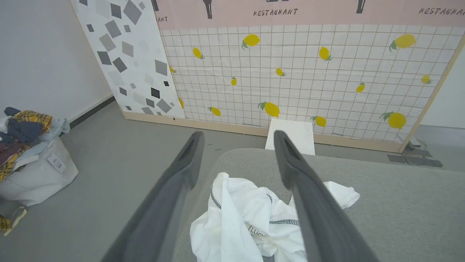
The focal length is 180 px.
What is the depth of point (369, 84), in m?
0.76
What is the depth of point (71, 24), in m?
1.25
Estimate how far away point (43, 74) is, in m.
1.15
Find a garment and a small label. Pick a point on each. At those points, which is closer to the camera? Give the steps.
Garment: at (246, 229), depth: about 26.8 cm
Small label: at (53, 160), depth: about 86.9 cm
Depths: 26.8 < 86.9
Closer: garment
